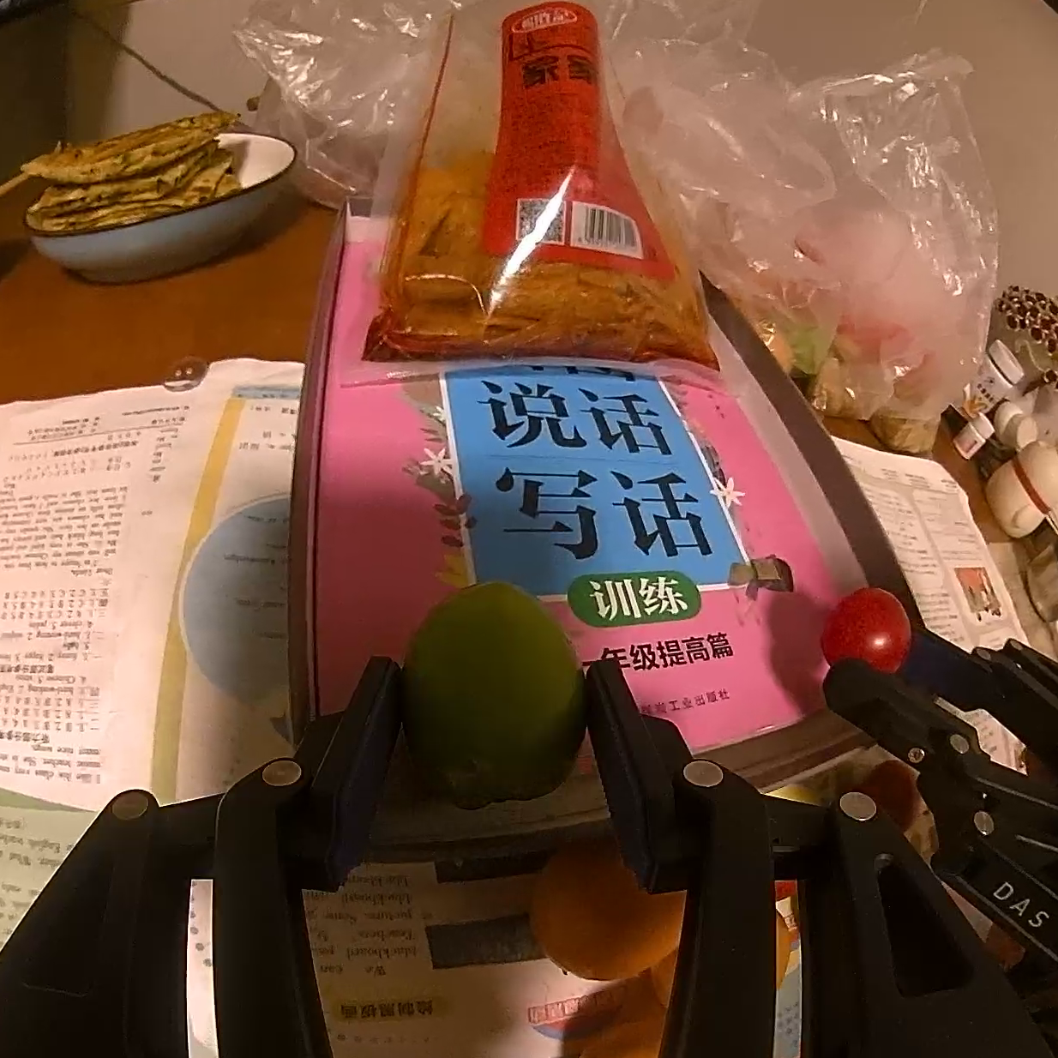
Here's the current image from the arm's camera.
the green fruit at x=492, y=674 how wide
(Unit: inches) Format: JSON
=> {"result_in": 1.6}
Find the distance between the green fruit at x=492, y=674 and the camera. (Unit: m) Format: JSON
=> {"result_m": 0.108}
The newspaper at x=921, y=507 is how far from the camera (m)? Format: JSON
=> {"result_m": 0.288}
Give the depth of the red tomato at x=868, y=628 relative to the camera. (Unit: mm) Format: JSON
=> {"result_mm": 133}
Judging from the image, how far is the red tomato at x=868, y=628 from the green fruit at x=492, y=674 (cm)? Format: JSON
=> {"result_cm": 11.8}
